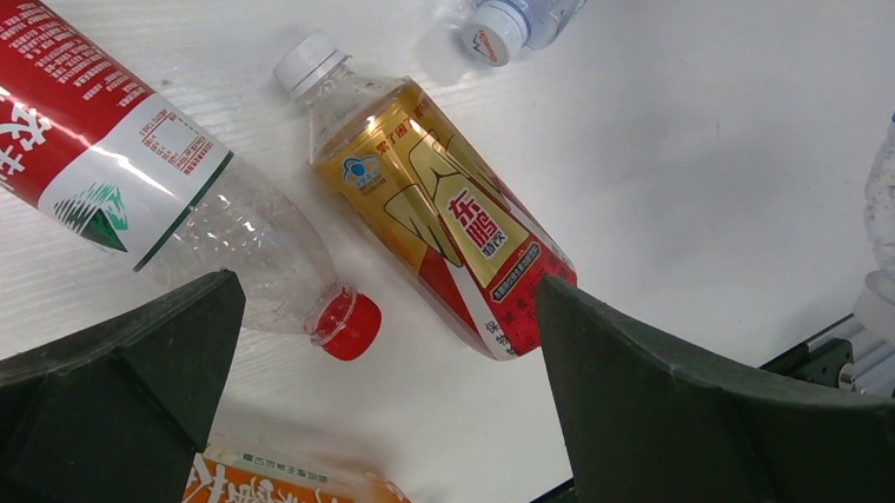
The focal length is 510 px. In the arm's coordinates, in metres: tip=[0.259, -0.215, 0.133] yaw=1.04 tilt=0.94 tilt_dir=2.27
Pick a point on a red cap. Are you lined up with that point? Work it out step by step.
Red cap: pixel (349, 325)
Spot straight below the gripper: (315, 258)
Offset right in the picture ≈ 0.017 m
Offset up in the picture ≈ -0.032 m
Picture right, in the arm's axes = (cos(yaw), sin(yaw)) = (cos(1.04), sin(1.04)) = (0.506, 0.862)
Picture up, in the arm's axes = (-sin(yaw), cos(yaw)) = (-0.862, 0.506)
Move = offset right * picture right + offset up * picture up = 0.017 * (0.506, 0.862) + (-0.032) * (-0.862, 0.506) = (0.036, -0.002) m
New position = tip + move = (0.259, -0.215) + (0.036, -0.002) = (0.295, -0.217) m
Distance to move = sqrt(0.036^2 + (-0.002)^2) = 0.036 m
Lined up (within 0.02 m)? 0.036 >= 0.02, so no
